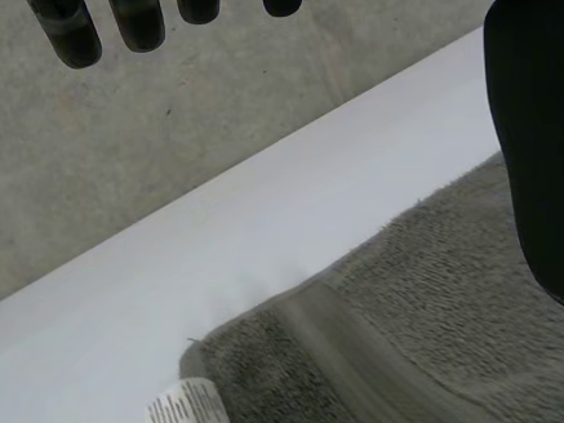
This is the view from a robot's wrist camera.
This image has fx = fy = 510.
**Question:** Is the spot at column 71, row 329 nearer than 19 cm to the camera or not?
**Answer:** Nope.

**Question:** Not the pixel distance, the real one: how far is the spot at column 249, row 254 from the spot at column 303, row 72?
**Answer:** Roughly 326 mm.

